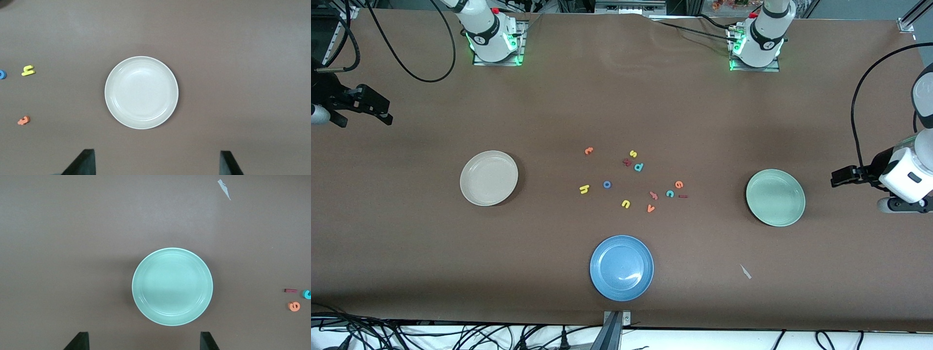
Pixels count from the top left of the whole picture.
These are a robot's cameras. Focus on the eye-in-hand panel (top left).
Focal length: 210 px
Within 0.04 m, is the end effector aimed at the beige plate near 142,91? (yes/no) no
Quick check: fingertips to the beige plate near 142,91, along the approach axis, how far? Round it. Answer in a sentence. Counting only the direction the gripper points, the beige plate near 142,91 is ahead of the jaw tips by 0.43 m.
